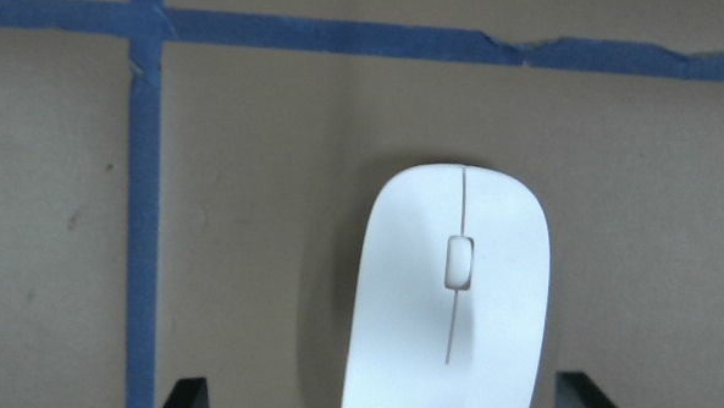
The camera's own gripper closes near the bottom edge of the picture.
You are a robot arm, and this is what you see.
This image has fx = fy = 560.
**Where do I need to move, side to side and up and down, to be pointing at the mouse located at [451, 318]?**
right 23 millimetres / up 16 millimetres

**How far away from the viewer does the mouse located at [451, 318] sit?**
174 millimetres

